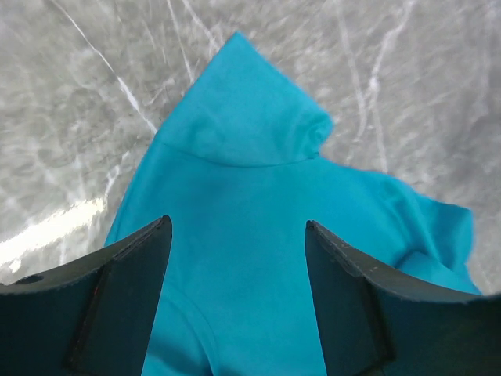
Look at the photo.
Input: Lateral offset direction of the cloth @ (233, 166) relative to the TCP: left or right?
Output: Left
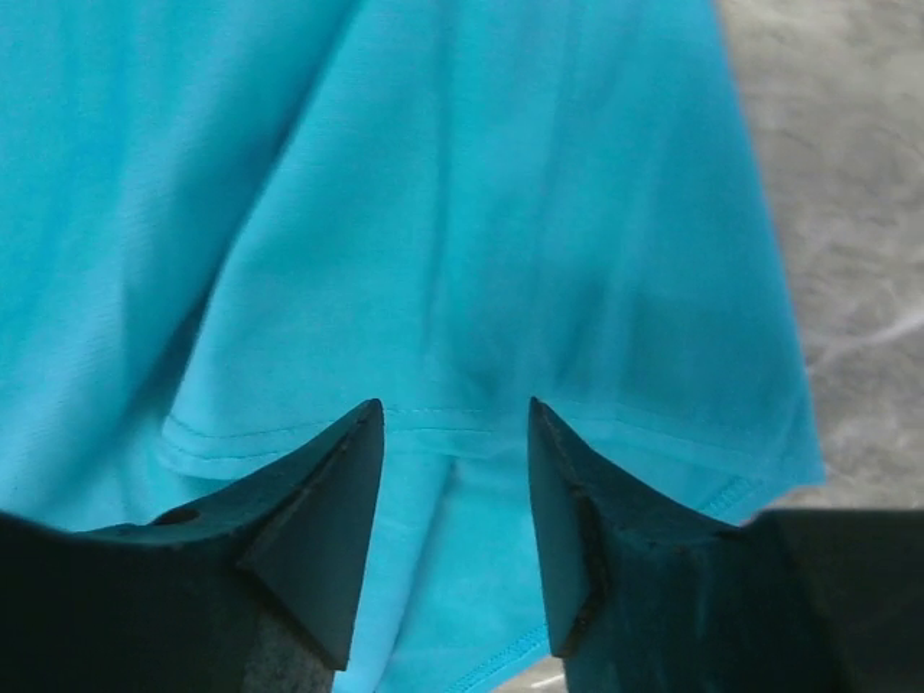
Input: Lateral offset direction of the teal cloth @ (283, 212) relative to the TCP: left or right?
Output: Left
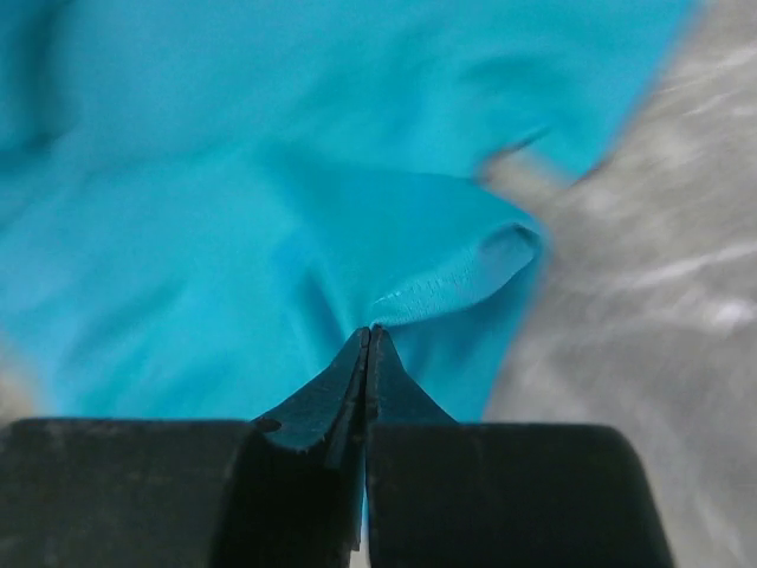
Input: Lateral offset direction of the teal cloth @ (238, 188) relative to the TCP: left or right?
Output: Left
